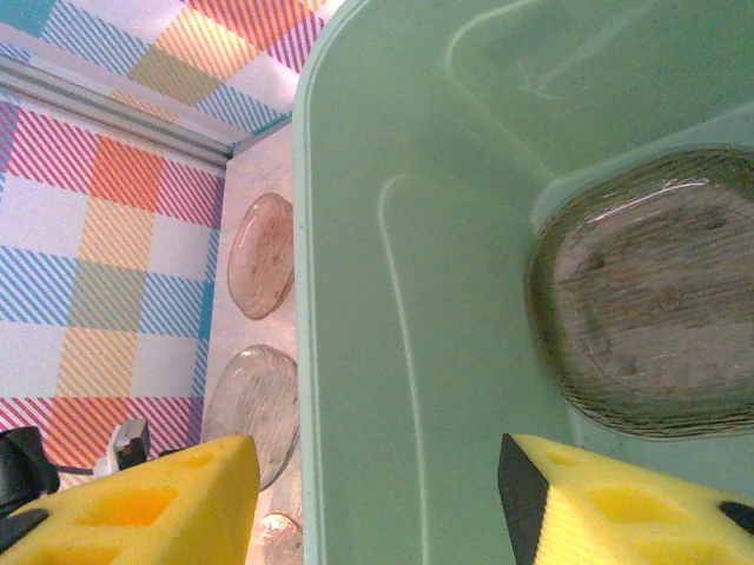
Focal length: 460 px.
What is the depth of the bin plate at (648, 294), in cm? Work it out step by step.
True span ≈ 15.1 cm
Opposite edges: (640, 164), (640, 436)
Span in the image = 436 - 164 = 272 px
Depth = focal length × true span / span in the image = 460 × 15.1 / 272 = 25.5 cm
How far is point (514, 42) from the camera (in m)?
0.208
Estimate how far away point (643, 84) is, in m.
0.233
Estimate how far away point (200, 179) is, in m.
0.726
